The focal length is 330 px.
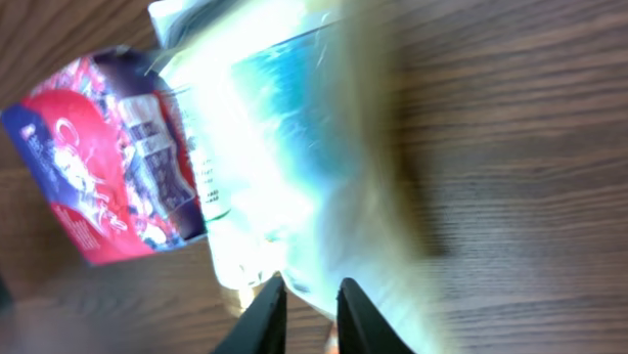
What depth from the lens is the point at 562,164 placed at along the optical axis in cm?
18.6

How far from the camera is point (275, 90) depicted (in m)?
0.167

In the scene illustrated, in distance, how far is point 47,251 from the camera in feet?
1.192

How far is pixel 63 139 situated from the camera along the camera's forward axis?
0.203 meters

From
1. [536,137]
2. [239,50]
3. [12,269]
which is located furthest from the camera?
[12,269]

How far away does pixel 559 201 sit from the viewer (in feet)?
0.635

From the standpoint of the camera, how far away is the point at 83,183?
0.214m

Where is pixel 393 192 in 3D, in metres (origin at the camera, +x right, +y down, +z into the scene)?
(0.052, 0.010, 0.221)

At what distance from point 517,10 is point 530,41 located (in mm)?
17

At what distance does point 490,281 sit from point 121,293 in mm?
355

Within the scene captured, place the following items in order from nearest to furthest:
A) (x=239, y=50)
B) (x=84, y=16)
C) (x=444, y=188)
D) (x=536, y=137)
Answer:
(x=239, y=50)
(x=536, y=137)
(x=444, y=188)
(x=84, y=16)

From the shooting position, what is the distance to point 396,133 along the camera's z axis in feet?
0.674

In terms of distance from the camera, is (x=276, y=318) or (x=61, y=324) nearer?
(x=276, y=318)

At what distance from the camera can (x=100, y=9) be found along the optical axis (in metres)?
0.230

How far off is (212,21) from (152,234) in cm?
13.7

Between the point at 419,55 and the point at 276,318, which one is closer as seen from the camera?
the point at 276,318

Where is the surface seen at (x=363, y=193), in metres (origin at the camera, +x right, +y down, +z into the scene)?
(0.031, 0.011, 0.208)

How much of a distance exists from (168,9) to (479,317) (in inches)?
11.34

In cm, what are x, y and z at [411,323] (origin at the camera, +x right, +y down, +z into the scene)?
(7.5, 11.3, 25.6)

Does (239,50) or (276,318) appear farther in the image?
(239,50)

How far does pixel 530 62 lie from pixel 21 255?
0.522 m

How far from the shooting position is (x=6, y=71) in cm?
27.7

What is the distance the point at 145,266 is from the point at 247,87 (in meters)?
0.244
